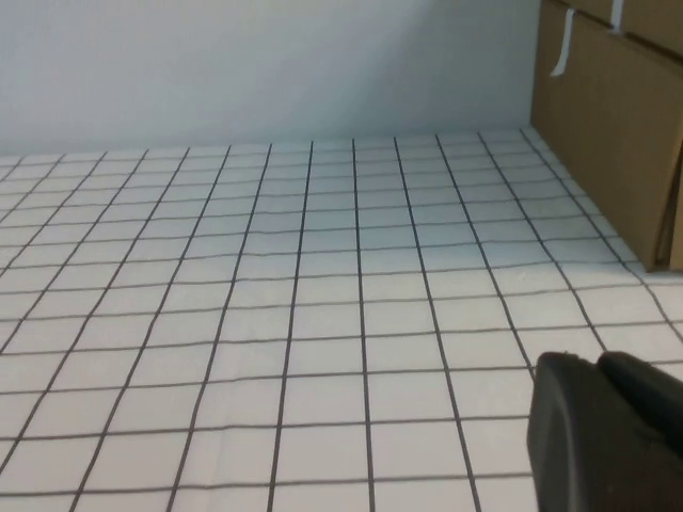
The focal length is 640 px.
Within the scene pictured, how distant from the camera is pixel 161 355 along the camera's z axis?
1.309ft

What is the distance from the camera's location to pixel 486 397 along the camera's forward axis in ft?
1.140

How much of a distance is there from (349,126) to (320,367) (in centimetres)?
39.6

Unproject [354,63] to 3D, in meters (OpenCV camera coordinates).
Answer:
(0.021, -0.210, 0.677)

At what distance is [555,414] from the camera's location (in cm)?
10.1

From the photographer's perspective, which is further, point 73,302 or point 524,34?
point 524,34

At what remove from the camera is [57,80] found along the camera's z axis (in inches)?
27.06

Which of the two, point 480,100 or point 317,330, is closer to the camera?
point 317,330

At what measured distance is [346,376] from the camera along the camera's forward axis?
0.370m

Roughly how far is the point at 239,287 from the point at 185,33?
1.093ft

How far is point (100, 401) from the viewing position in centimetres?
36.8

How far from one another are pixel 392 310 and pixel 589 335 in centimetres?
12.0

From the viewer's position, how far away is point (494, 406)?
1.117 ft

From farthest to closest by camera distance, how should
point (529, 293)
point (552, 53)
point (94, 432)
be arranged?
point (552, 53)
point (529, 293)
point (94, 432)

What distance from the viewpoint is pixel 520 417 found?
33.3cm

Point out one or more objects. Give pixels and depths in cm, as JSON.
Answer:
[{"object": "pale wall", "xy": [266, 64], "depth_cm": 67.7}]

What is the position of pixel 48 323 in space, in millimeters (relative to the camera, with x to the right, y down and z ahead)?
(-193, 40, 440)

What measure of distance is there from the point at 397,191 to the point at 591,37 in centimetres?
19.6
